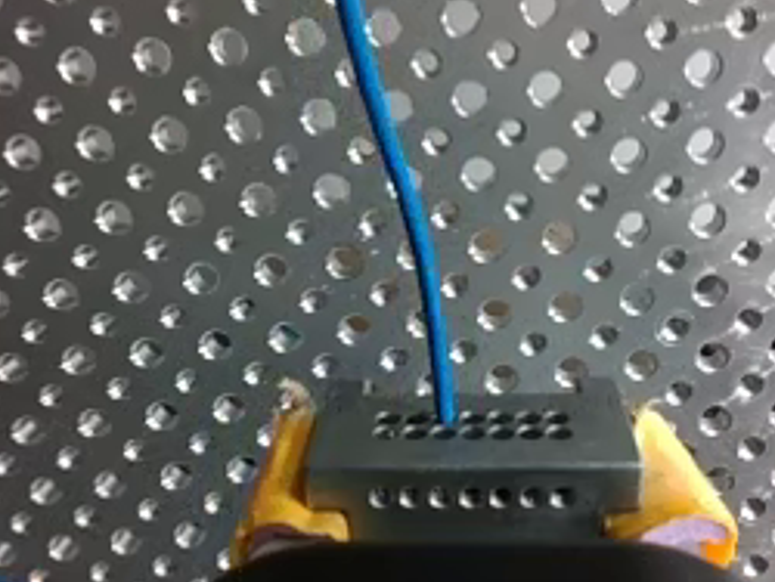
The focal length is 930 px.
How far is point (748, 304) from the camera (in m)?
0.26
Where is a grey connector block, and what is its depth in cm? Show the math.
Position in the image: (519, 475)
Edges: (308, 461), (640, 461)
Span in the image = 640 - 308 = 332 px
Real span ≈ 4.1 cm
Depth = focal length * real span / span in the image = 930 * 4.1 / 332 = 11.5 cm
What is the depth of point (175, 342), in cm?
26.7
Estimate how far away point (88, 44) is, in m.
0.24
